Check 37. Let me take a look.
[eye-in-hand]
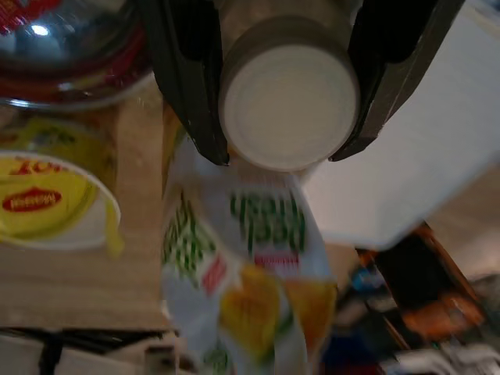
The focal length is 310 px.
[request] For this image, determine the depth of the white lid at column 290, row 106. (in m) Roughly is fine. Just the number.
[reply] 0.08
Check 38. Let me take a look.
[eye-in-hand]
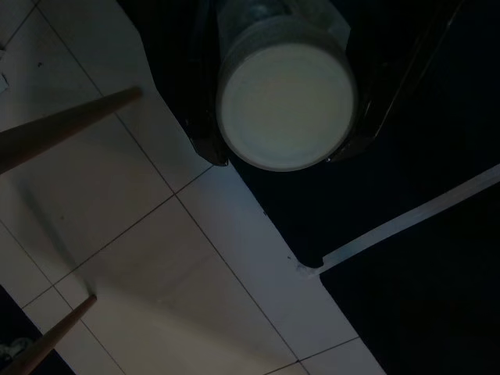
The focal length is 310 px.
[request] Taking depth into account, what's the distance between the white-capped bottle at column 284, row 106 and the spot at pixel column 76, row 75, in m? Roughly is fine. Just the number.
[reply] 0.98
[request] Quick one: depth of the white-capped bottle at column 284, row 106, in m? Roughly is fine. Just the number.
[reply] 0.07
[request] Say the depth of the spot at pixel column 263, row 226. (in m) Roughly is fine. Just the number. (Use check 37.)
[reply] 0.13
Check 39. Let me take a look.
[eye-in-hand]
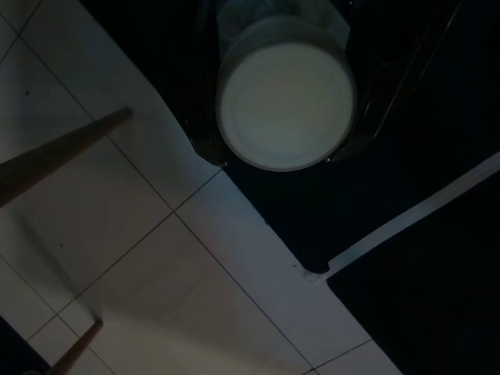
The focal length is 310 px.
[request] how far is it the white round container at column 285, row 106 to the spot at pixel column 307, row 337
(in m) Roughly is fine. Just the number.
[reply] 0.94
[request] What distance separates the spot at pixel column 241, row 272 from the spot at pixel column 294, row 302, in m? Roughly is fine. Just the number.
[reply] 0.17
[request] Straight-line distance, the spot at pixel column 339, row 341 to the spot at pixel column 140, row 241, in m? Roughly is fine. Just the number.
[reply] 0.64
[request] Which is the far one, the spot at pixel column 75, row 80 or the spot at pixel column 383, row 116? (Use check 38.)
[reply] spot at pixel column 75, row 80
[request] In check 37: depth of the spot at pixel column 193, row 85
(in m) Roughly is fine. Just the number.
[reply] 0.07
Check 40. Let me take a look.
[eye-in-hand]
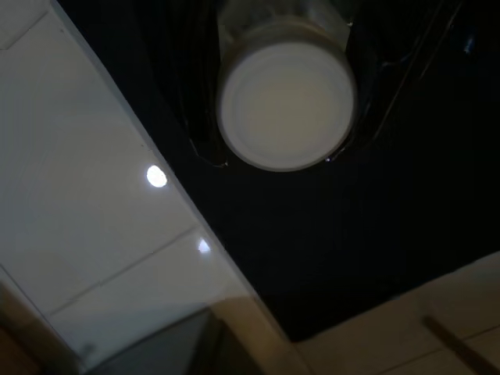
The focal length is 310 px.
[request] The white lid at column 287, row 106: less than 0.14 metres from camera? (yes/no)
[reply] Yes
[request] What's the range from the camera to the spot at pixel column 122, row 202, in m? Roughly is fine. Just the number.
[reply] 0.82
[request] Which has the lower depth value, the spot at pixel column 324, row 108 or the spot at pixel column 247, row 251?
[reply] spot at pixel column 324, row 108
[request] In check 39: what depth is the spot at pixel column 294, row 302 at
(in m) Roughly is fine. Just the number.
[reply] 0.86
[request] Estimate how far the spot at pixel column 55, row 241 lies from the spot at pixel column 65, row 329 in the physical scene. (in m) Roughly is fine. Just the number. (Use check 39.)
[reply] 0.35
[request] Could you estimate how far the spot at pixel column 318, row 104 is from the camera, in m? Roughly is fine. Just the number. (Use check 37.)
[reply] 0.07
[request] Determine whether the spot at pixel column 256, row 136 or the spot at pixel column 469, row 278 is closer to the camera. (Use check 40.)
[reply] spot at pixel column 256, row 136
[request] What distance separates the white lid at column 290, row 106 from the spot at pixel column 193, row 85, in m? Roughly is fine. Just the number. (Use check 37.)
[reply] 0.02
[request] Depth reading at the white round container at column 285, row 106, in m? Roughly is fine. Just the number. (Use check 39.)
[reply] 0.07
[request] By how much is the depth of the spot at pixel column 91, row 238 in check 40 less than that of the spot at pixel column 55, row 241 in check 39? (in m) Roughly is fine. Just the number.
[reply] 0.13
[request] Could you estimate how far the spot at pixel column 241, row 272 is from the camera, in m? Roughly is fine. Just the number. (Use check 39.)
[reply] 0.87
